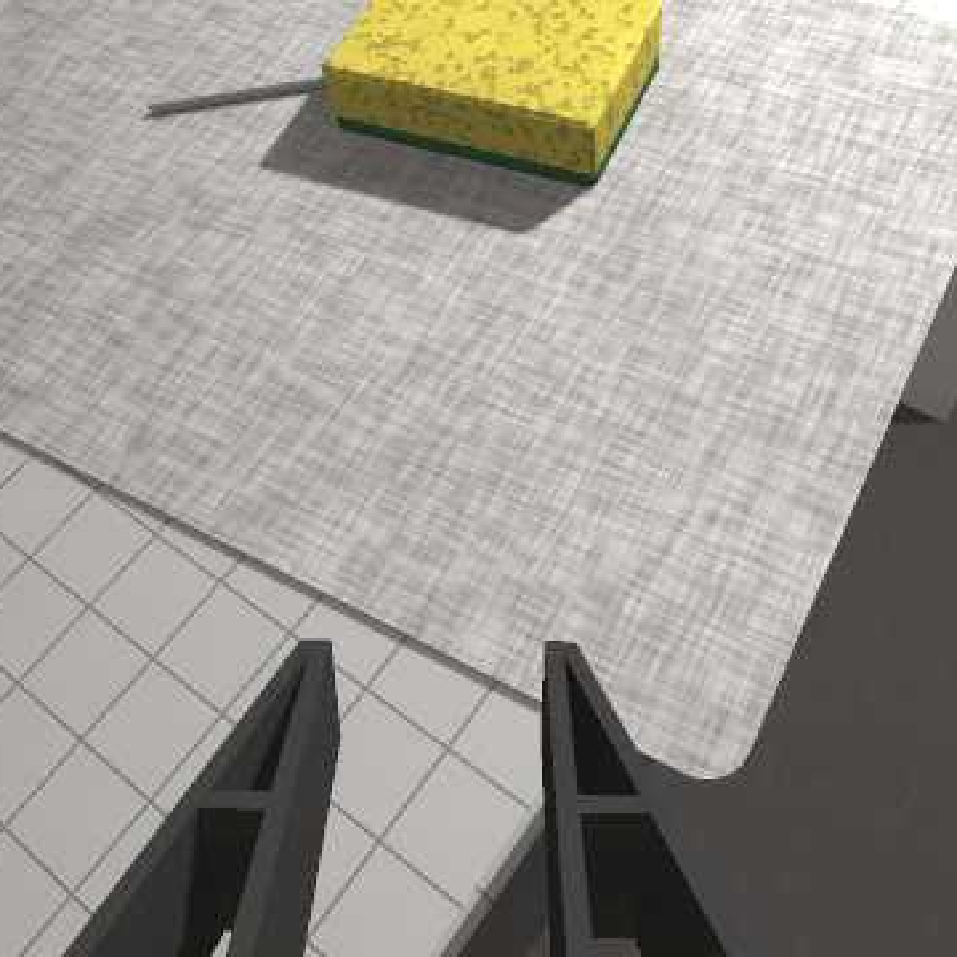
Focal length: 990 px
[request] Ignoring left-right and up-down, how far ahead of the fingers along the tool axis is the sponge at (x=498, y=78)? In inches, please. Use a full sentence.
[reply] Ignoring sideways offset, the sponge at (x=498, y=78) is ahead of the fingertips along the tool axis by 12.0 in.
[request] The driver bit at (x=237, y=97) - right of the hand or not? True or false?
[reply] False.
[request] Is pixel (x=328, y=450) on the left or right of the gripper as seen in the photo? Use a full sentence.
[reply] To bring the tool in line with pixel (x=328, y=450), nudge it left.
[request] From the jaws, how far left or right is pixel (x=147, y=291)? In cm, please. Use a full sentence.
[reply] The horizontal offset in the image from the tool tip to pixel (x=147, y=291) is 12.7 cm to the left.
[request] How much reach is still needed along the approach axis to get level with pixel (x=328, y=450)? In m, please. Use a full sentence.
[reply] The axial distance from the jaws to pixel (x=328, y=450) is 0.204 m.
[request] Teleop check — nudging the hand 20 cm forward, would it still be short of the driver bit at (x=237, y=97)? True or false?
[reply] True.
